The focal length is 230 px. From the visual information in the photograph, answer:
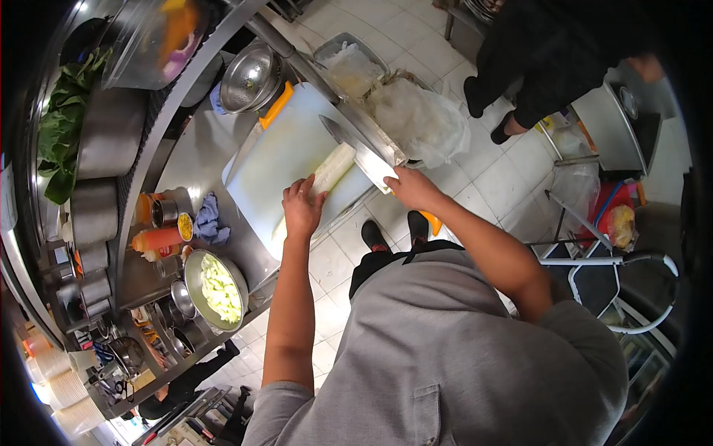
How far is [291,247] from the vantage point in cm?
45.5

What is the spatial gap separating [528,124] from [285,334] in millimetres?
1079

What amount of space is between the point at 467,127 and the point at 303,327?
83.2 centimetres

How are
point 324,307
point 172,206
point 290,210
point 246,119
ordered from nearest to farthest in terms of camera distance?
point 290,210 → point 246,119 → point 172,206 → point 324,307

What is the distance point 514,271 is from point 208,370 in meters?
2.374

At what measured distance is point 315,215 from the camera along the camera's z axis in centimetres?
48.4

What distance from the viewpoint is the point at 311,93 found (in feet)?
1.656

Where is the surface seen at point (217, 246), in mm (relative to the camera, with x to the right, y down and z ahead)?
(-448, 75, 700)

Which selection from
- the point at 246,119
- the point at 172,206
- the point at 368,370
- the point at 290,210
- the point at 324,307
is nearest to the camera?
the point at 368,370

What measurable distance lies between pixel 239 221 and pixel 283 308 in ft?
1.343

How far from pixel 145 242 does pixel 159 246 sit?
7.6 cm

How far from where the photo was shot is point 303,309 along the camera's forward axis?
1.291 feet

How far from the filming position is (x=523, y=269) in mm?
280

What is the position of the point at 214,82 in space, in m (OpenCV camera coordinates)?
(-0.487, -0.522, 0.617)

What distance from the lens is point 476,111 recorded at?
1021 mm

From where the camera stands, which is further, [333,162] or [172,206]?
[172,206]

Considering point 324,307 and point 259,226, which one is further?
point 324,307

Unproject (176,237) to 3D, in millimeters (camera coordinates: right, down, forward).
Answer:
(-709, 54, 756)

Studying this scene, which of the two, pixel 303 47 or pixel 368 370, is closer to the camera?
pixel 368 370

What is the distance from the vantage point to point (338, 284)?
4.999 ft

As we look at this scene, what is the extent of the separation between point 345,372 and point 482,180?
4.179 feet

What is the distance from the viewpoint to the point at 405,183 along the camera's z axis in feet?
1.393

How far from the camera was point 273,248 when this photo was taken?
587 millimetres
